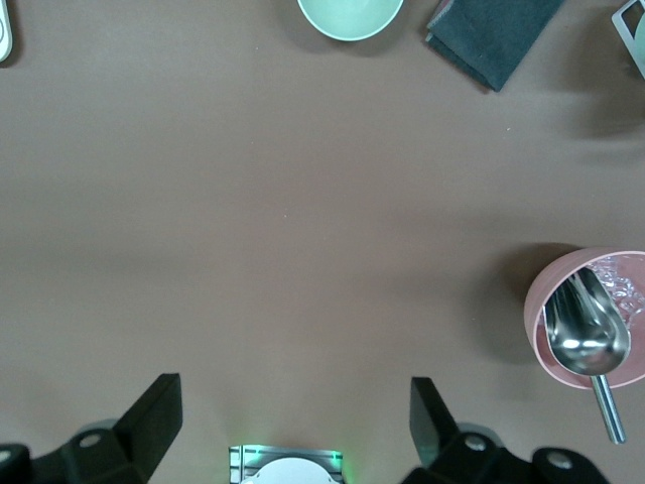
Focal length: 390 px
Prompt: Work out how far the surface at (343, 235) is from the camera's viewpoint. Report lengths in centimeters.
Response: 54.2 cm

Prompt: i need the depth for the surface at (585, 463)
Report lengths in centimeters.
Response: 9.4 cm

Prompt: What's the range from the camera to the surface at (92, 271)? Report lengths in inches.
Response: 22.0 in

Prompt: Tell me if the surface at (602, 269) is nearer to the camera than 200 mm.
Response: Nope

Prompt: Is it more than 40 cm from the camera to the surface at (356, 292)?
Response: Yep

